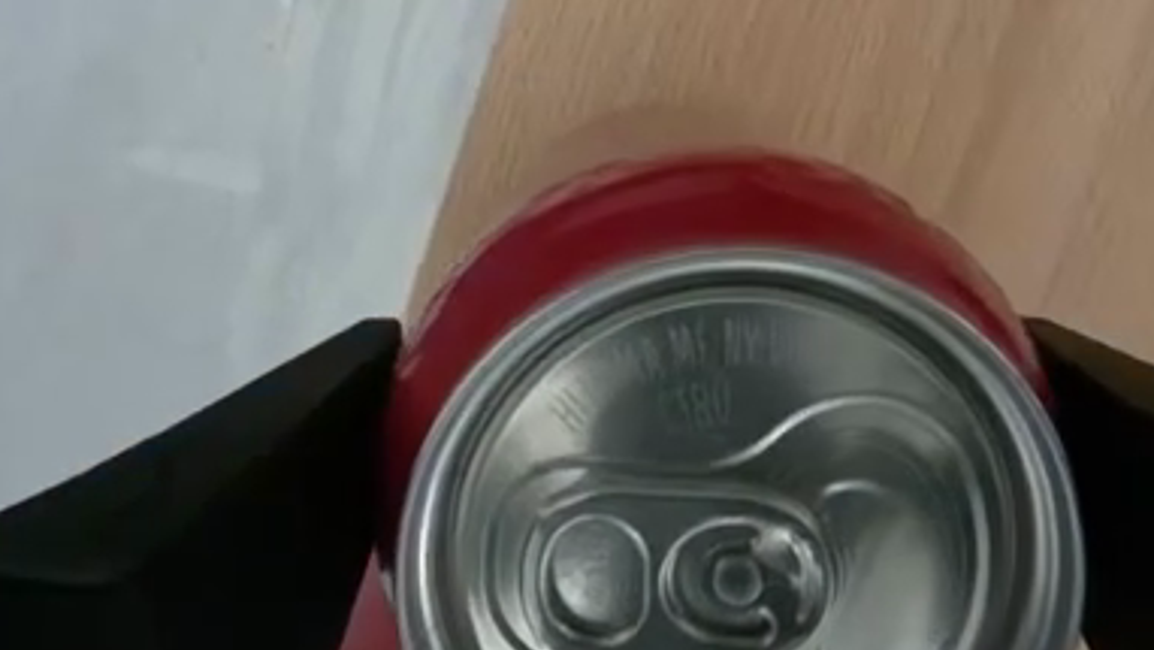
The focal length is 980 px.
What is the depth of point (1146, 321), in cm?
19.9
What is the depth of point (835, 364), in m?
0.081
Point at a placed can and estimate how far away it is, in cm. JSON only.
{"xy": [732, 482], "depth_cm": 8.2}
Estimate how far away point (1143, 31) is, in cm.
19.0
